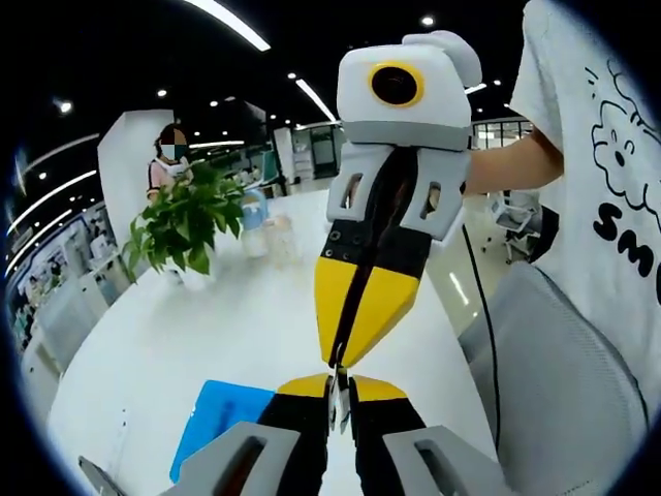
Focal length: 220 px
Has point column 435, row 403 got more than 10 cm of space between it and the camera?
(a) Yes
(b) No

a

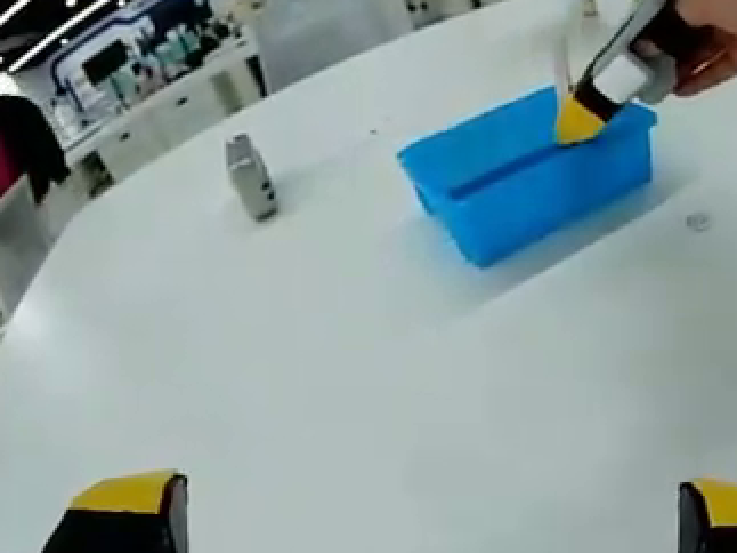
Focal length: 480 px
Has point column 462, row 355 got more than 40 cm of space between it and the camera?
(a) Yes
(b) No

b

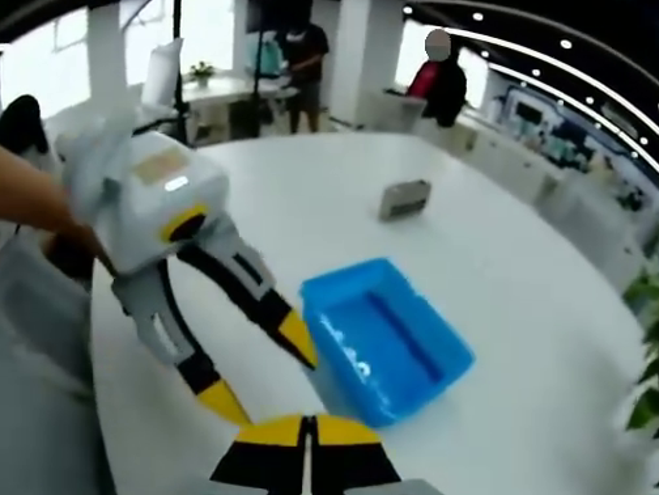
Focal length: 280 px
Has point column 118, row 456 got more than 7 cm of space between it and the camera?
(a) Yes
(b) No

a

